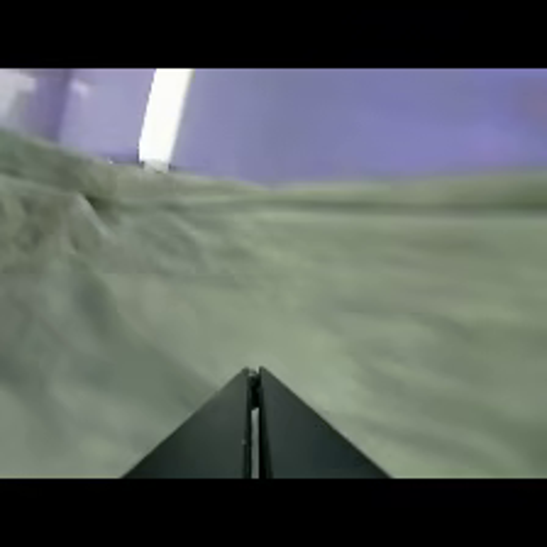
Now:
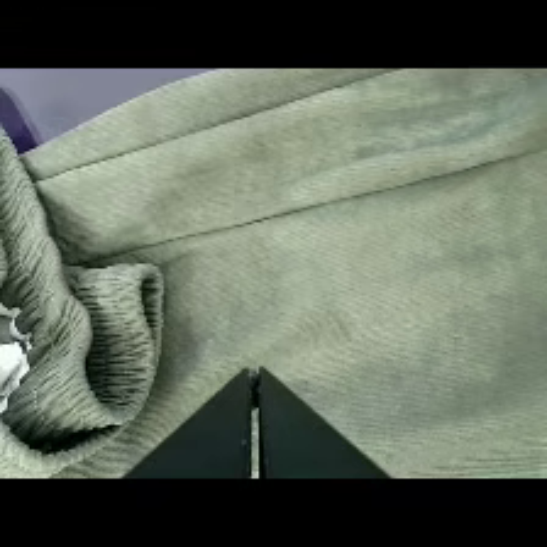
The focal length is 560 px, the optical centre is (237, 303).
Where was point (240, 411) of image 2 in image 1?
on the gripper
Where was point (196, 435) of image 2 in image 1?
on the gripper
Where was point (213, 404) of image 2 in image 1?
on the gripper
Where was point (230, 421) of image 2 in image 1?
on the gripper
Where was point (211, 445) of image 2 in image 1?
on the gripper
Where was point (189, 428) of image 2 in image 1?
on the gripper
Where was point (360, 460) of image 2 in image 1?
on the gripper
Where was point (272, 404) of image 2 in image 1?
on the gripper
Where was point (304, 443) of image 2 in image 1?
on the gripper
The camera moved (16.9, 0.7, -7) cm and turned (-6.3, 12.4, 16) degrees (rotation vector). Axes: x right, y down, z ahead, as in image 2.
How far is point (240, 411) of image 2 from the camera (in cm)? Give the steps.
Match in image 1: it moves with the camera, so can't triangulate
Depth ≈ 13.3 cm
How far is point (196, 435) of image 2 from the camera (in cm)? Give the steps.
Match in image 1: it moves with the camera, so can't triangulate
Depth ≈ 11.9 cm
